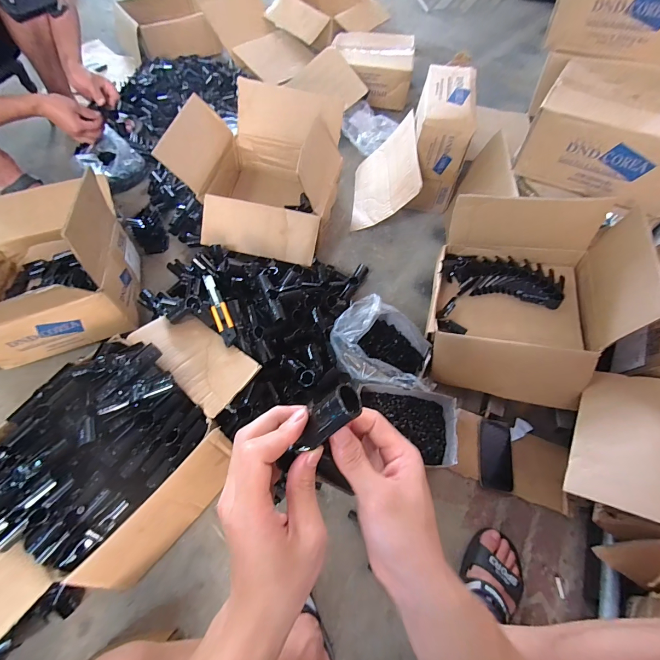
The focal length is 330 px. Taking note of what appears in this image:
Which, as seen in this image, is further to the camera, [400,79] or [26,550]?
[400,79]

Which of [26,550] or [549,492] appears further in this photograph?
[549,492]

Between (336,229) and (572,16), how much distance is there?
744 mm

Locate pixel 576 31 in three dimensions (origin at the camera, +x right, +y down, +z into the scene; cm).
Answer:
(58.8, -71.3, 78.3)

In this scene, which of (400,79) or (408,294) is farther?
(400,79)

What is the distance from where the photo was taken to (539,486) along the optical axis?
0.710m

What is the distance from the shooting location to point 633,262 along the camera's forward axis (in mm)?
617

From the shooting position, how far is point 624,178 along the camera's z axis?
2.205 ft

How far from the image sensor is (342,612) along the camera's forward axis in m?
0.588

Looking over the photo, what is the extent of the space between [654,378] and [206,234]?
3.378 ft

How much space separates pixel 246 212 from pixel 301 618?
0.864m

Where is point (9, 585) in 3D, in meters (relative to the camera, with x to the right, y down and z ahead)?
(-0.476, 0.379, 0.481)

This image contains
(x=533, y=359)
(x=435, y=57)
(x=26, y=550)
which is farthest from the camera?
(x=435, y=57)

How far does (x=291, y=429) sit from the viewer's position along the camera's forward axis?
8.81 inches

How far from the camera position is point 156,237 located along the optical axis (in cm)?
94.9

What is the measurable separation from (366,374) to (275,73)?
146.7cm

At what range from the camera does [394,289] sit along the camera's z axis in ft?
3.048

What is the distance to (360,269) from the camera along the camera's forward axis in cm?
94.0

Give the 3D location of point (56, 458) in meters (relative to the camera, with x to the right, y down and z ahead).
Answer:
(-0.450, 0.211, 0.533)

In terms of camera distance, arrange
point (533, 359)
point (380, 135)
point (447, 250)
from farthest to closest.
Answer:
1. point (380, 135)
2. point (447, 250)
3. point (533, 359)

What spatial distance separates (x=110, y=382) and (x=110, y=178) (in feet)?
2.472

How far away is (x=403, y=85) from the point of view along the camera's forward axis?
128.5cm

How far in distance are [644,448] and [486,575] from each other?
0.350 meters
